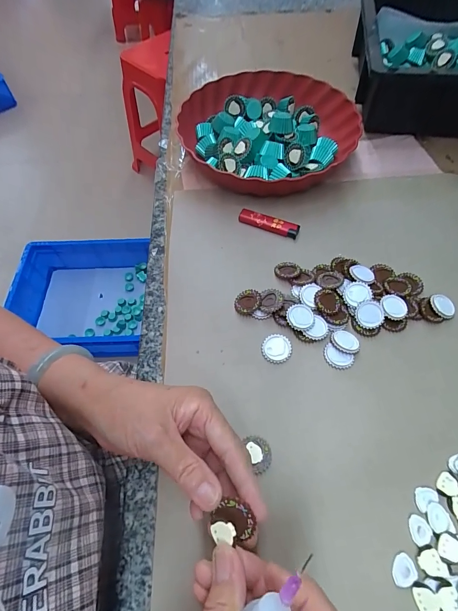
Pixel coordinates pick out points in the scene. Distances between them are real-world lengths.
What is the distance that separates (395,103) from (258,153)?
8.89 inches

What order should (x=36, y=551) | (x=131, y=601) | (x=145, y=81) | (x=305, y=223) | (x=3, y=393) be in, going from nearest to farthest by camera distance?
(x=36, y=551) < (x=3, y=393) < (x=131, y=601) < (x=305, y=223) < (x=145, y=81)

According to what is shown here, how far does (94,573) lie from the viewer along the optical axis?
0.194 meters

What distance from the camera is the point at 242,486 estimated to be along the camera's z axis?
0.668ft

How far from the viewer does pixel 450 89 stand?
1.409 feet

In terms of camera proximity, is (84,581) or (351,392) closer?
(84,581)

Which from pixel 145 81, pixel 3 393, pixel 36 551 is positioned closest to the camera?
pixel 36 551

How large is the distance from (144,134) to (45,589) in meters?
1.937

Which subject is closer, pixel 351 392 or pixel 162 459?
pixel 162 459

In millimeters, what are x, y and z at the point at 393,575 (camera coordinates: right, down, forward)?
(120, 197, 234)

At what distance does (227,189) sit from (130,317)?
86.8cm

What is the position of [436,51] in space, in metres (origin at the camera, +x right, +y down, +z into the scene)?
(0.343, -0.420, 0.529)

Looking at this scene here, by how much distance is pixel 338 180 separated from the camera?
449mm

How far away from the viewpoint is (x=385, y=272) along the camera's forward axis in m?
0.366

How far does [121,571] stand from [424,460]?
0.852 ft

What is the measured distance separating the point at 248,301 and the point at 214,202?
0.174 m

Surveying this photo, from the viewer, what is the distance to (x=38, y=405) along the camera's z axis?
222 millimetres

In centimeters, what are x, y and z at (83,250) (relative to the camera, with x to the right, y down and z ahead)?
(-56.6, -21.5, 124.7)

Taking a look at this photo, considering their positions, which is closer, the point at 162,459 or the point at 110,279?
the point at 162,459

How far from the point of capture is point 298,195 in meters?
0.429

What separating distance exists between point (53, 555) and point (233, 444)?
119 mm

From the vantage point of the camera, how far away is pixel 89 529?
204 millimetres

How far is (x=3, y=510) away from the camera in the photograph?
0.170 meters
